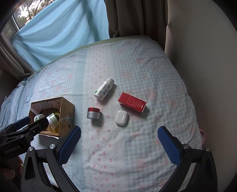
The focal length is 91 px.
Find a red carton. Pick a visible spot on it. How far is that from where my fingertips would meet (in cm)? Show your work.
Where the fingertips would meet: pixel (119, 126), depth ~ 12.9 cm
Red carton: pixel (132, 102), depth ~ 32.8 cm
Ahead = object depth - fingertip depth = 32.8 - 12.9 = 19.9 cm
Right of the fingertips ~ 4.8 cm
Down from the fingertips ~ -3.2 cm
Distance = sqrt(ahead**2 + right**2 + down**2) = sqrt(19.9**2 + 4.8**2 + (-3.2)**2) = 20.7 cm
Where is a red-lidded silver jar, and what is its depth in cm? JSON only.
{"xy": [93, 113], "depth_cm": 33.0}
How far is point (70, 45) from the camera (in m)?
0.760
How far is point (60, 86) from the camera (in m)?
0.483
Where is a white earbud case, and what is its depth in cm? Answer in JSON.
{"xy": [121, 117], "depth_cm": 33.5}
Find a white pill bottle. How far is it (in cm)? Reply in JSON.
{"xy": [104, 89], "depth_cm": 37.0}
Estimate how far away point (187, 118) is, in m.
0.292
